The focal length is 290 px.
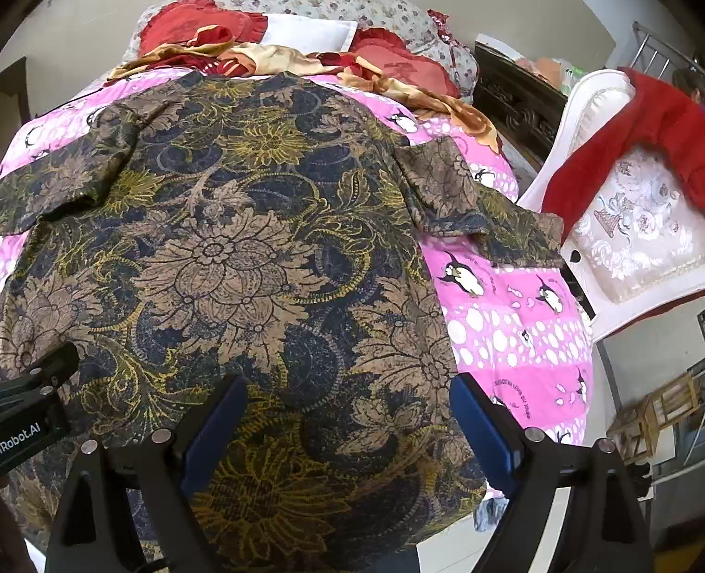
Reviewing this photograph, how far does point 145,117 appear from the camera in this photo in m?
0.242

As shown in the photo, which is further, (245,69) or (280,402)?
(245,69)

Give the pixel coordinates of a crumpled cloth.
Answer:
(281, 61)

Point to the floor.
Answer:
[481, 539]

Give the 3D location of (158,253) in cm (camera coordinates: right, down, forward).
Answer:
(-15.5, -2.8, 18.8)

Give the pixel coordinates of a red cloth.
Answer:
(641, 126)

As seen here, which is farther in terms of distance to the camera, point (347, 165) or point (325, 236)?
point (347, 165)

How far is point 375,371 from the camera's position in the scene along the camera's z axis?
17.9cm

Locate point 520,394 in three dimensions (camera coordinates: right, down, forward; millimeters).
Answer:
(171, 108, 239)

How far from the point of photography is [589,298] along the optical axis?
46.3 cm

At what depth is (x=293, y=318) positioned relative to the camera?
0.192 metres

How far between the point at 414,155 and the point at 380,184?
0.203 feet

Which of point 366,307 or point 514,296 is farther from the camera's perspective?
point 514,296

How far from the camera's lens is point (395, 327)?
0.203 meters

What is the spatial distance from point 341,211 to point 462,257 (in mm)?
138

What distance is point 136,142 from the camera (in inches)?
9.41

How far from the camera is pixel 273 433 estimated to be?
14.2 centimetres

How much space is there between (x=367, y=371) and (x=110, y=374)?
176 mm

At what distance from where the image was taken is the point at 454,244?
30.1 centimetres

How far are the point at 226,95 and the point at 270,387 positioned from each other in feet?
1.159
